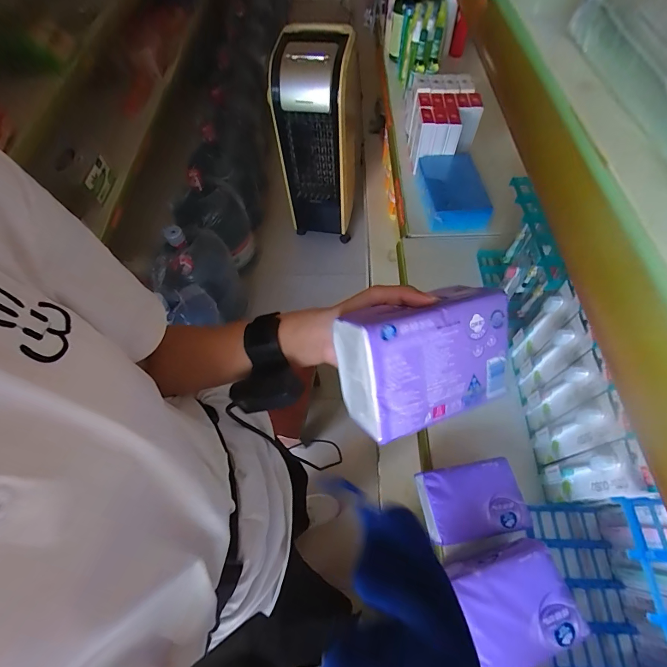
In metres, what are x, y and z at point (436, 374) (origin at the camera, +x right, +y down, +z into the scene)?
(0.079, 0.031, 0.269)

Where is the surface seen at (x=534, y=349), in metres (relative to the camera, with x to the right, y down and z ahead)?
(0.348, 0.028, 0.606)

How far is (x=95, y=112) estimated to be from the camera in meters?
1.303

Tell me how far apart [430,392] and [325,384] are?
114.1cm

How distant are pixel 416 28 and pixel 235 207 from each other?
820 mm

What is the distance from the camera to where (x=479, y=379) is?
0.290 m

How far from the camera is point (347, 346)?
286 mm

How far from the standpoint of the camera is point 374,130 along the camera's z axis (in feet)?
5.753

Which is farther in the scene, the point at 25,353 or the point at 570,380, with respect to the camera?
the point at 570,380

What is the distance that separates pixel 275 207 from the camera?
1.747m

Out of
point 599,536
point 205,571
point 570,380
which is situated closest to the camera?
point 205,571

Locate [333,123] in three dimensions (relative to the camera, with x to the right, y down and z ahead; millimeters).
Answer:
(1, -750, 1252)

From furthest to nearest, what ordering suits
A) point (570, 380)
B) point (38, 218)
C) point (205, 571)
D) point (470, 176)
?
point (470, 176)
point (570, 380)
point (205, 571)
point (38, 218)

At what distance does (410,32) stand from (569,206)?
1080mm

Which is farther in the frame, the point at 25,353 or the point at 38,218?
the point at 38,218

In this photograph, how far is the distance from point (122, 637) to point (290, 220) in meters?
1.660

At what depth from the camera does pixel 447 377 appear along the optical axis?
0.897 ft

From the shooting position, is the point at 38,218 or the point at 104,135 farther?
the point at 104,135

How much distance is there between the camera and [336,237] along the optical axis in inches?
67.00

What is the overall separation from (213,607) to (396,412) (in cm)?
20.5

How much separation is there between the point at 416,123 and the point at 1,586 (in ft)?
3.276

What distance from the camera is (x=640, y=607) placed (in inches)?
18.43

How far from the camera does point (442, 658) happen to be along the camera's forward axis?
0.173 meters
